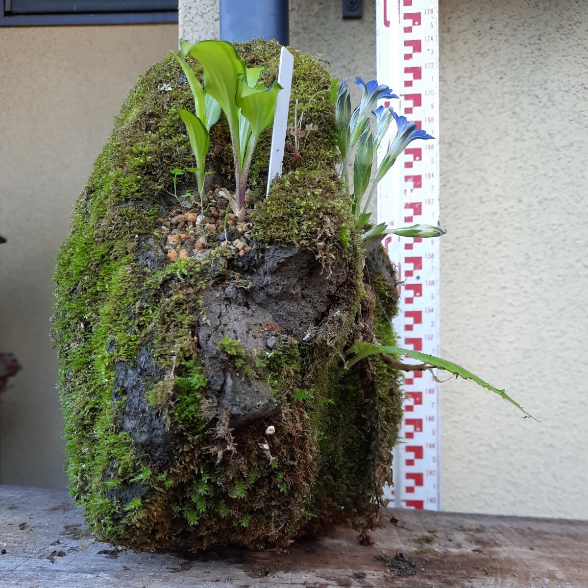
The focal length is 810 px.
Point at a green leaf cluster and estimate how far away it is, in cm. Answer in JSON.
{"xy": [234, 102], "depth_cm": 48.9}
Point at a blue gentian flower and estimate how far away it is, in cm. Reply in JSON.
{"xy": [367, 105], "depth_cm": 54.1}
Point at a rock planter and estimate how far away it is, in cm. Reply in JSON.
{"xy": [220, 337], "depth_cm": 46.1}
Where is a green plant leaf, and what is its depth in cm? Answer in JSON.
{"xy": [428, 360], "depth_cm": 50.6}
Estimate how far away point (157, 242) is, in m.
0.51
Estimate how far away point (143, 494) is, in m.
0.46
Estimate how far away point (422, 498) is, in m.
0.71
